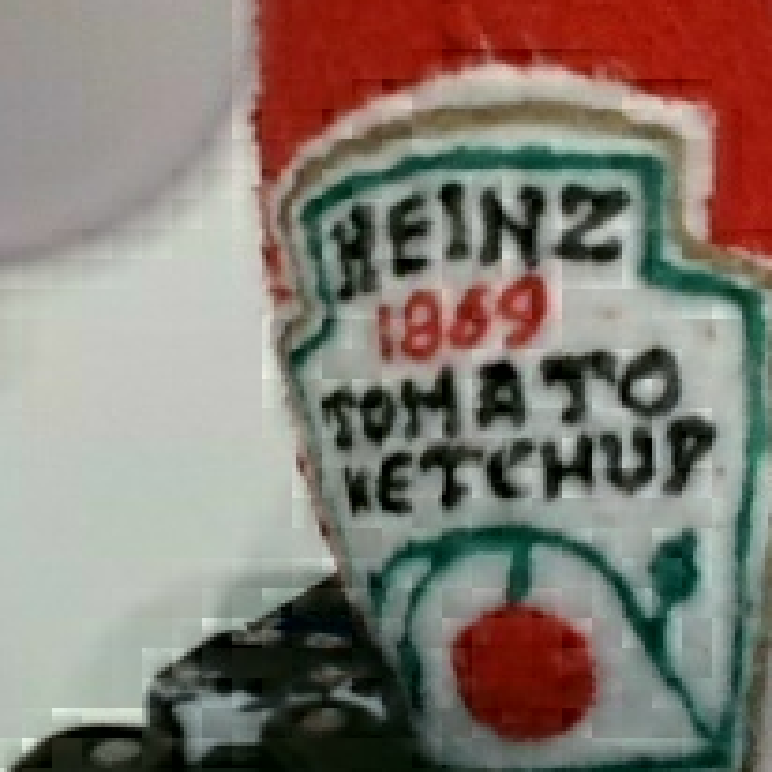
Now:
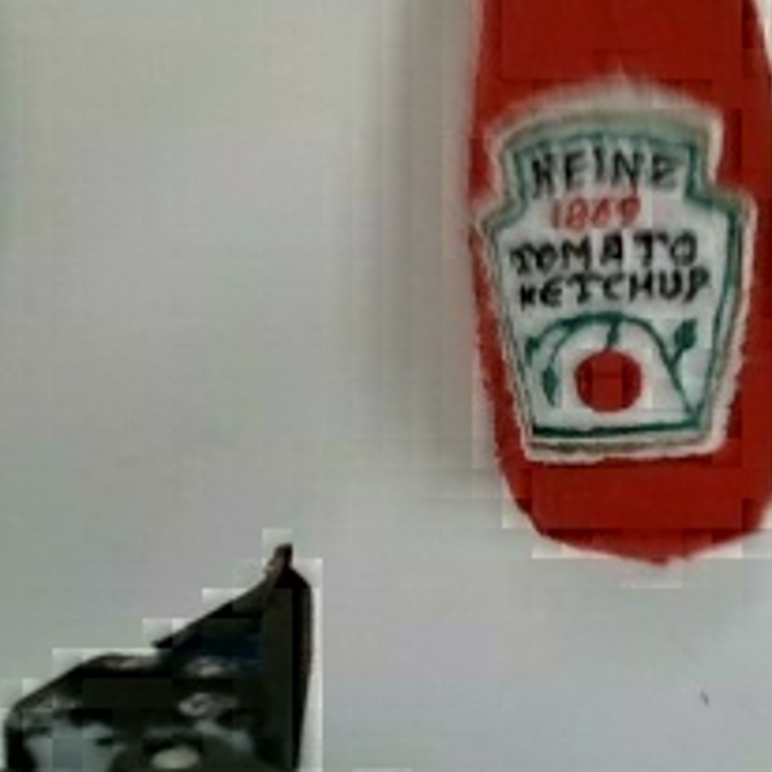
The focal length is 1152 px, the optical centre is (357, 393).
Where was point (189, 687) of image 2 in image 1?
on the gripper
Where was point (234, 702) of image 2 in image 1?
on the gripper
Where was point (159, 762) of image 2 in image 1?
on the gripper
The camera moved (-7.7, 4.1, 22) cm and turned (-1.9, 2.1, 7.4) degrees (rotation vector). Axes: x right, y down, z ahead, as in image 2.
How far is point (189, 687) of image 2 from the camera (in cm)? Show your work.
Same point in image 1: it moves with the camera, so can't triangulate
Depth ≈ 12.1 cm
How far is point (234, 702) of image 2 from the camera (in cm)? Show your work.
Same point in image 1: it moves with the camera, so can't triangulate
Depth ≈ 11.5 cm
